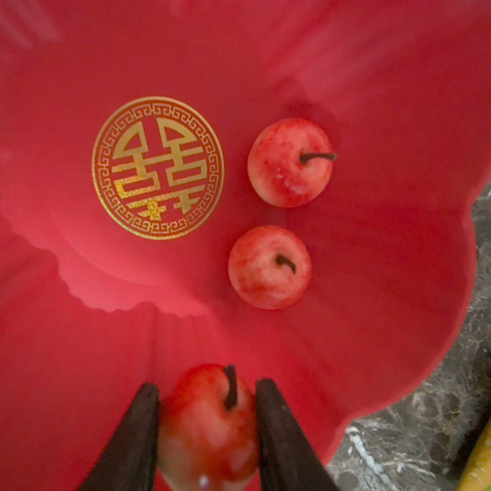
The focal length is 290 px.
**For a grab at the centre of this view, which way would the grab be too far relative to the red bowl near (x=1, y=294), left or right?**
Right.

**Sharing only one half of the picture, left or right, which half would mostly show the red bowl near (x=1, y=294)?**
Left.

